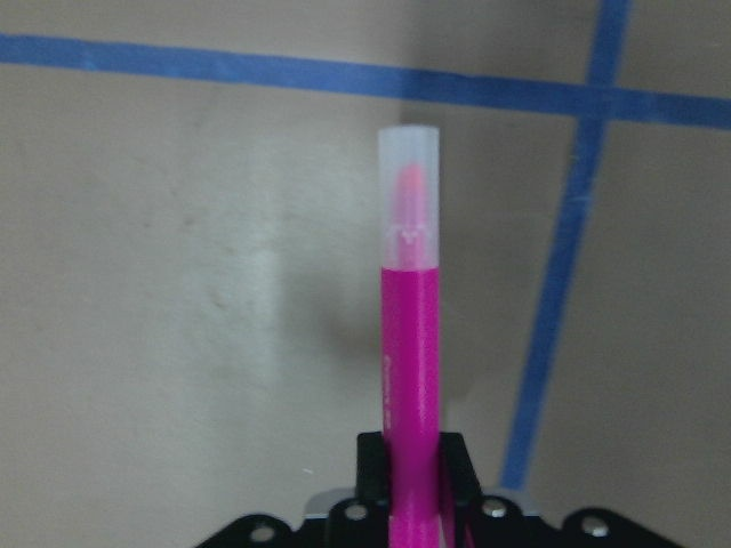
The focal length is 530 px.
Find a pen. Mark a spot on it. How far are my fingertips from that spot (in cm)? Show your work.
Where the fingertips would meet: pixel (409, 466), depth ~ 16.0 cm
Pen: pixel (407, 147), depth ~ 15.1 cm
Forward = object depth - fingertip depth = 15.1 - 16.0 = -0.9 cm
Right of the fingertips ~ -0.1 cm
Down from the fingertips ~ -9.4 cm
Distance = sqrt(forward**2 + right**2 + down**2) = sqrt((-0.9)**2 + (-0.1)**2 + (-9.4)**2) = 9.4 cm
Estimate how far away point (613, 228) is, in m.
0.189
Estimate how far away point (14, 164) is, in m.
0.193
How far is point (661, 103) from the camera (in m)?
0.178
